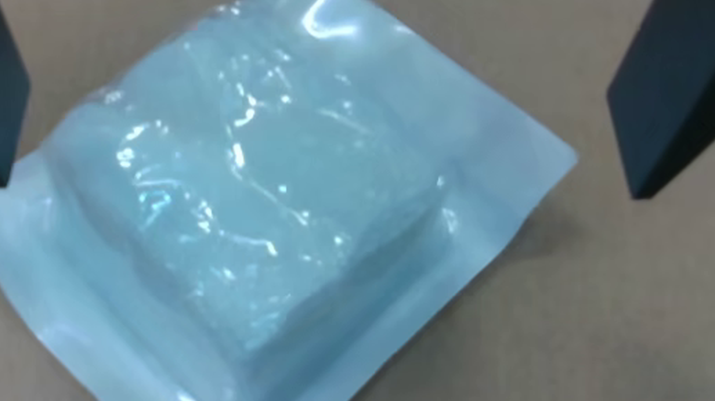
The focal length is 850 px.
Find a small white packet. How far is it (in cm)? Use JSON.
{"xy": [253, 213], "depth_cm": 12.1}
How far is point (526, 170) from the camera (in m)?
0.15
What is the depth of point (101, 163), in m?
0.12
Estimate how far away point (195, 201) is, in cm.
12.1
